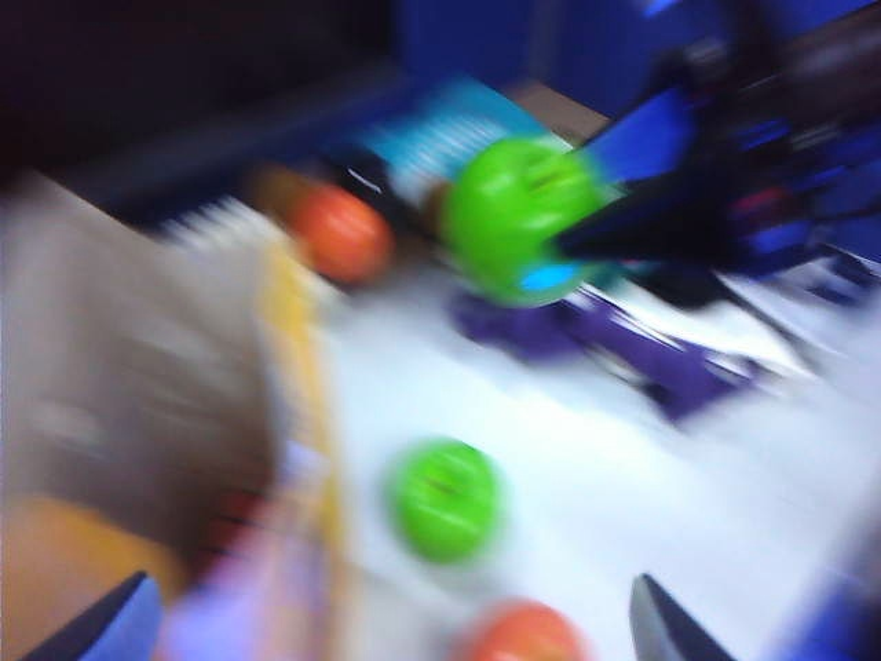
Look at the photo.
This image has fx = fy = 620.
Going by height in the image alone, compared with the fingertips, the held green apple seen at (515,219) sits higher.
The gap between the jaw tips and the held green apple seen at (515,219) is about 203 mm.
